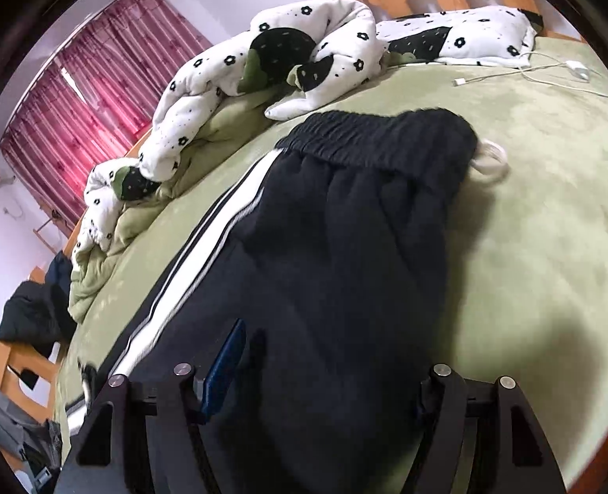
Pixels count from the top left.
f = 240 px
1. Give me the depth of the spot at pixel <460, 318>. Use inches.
3.5in
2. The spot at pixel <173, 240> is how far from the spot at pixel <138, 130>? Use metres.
2.114m
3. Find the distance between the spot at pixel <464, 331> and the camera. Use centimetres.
8.4cm
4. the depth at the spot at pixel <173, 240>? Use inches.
15.4in
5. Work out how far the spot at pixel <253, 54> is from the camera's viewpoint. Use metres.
0.393m
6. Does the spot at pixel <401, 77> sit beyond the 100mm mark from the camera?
Yes
